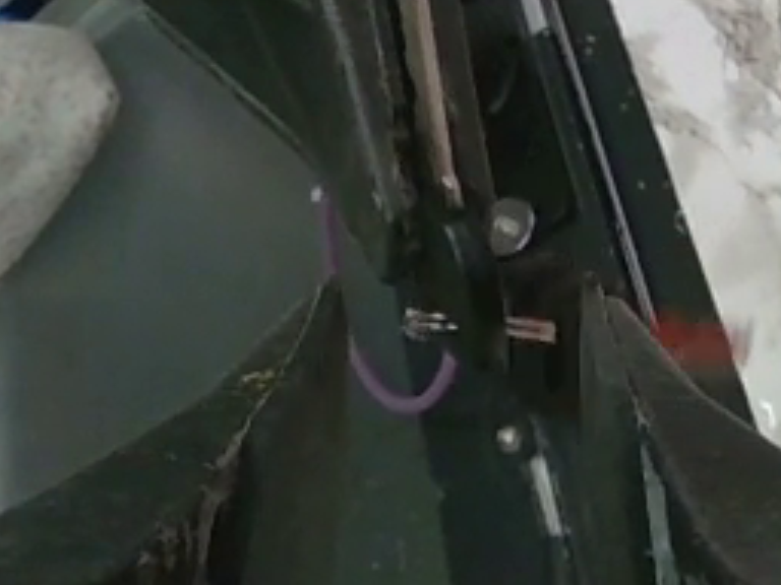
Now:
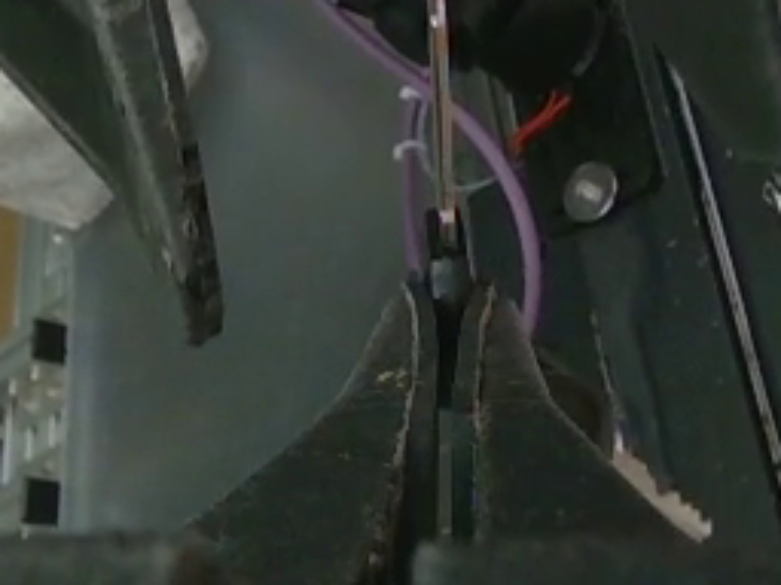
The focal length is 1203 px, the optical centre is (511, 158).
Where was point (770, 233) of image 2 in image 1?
[683, 260]
